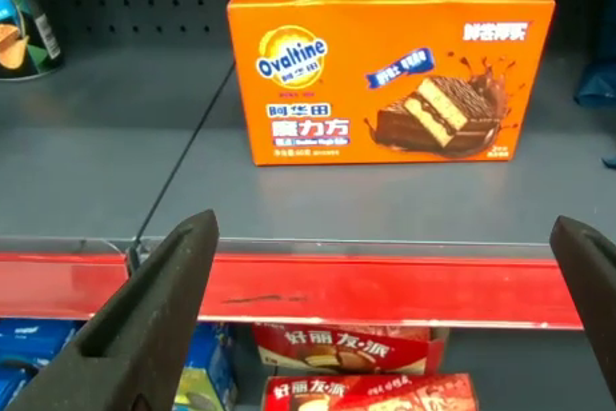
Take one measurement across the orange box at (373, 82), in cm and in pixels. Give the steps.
Real span: about 17.0 cm
Edges: (240, 82), (532, 82)
Span in pixels = 532 - 240 = 292 px
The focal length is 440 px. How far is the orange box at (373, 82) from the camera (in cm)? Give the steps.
Depth = focal length * real span / span in pixels = 440 * 17.0 / 292 = 25.6 cm
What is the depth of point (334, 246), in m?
0.234
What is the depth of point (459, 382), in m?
0.496
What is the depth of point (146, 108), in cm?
35.3
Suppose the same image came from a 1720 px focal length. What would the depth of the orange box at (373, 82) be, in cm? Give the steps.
Depth = focal length * real span / span in pixels = 1720 * 17.0 / 292 = 100.1 cm
